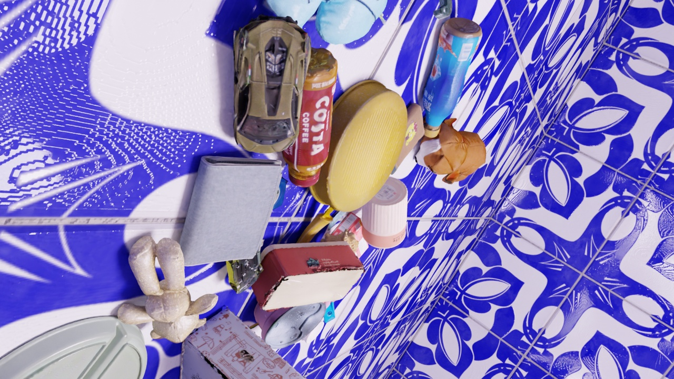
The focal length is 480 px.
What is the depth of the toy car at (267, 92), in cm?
46.6
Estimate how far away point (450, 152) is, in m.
0.941
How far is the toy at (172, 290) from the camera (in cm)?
52.7
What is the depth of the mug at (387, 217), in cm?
87.7
